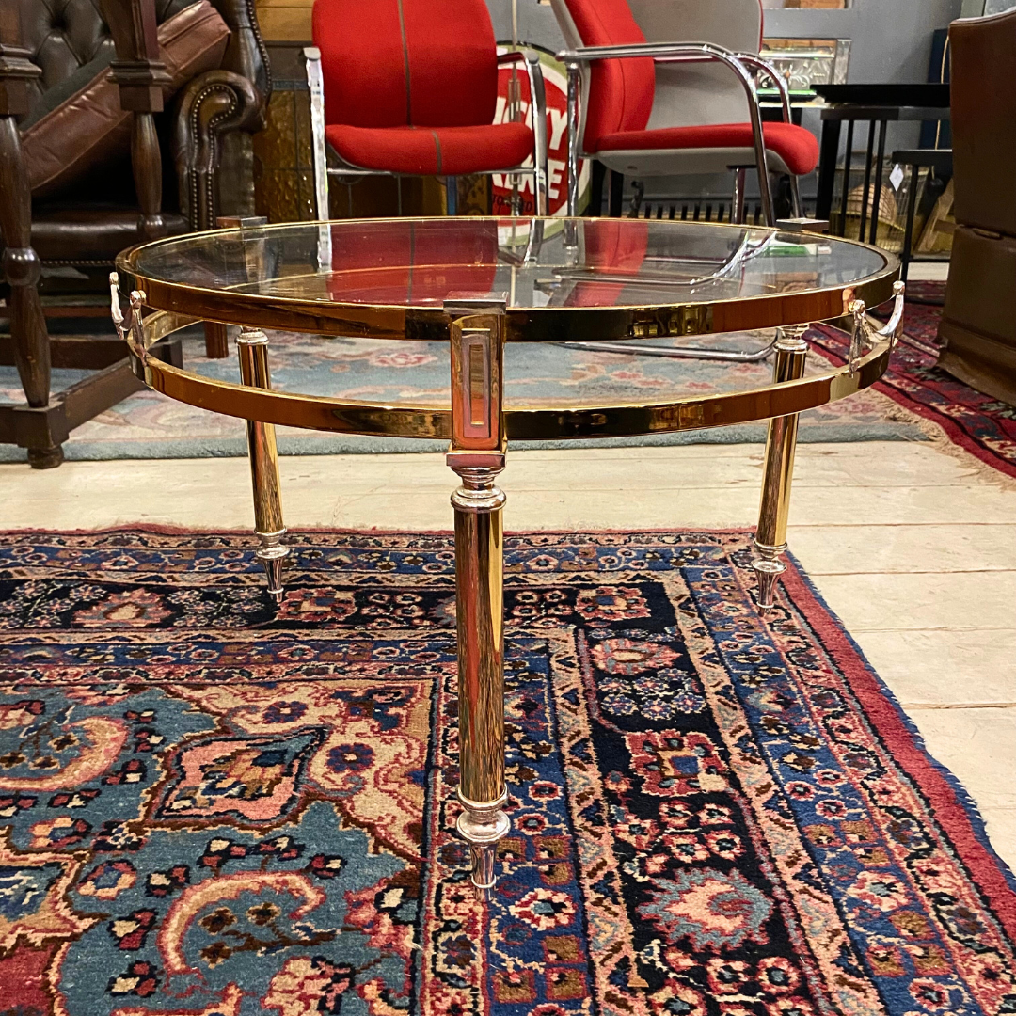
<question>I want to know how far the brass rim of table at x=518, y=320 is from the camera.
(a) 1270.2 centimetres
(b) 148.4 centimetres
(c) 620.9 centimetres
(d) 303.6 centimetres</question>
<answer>b</answer>
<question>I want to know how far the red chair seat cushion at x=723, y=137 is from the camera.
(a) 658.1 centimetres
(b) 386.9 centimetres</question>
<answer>b</answer>
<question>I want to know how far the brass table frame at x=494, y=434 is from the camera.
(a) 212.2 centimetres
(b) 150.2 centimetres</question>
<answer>b</answer>
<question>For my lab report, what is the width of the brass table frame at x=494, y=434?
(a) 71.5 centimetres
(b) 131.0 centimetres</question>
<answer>a</answer>
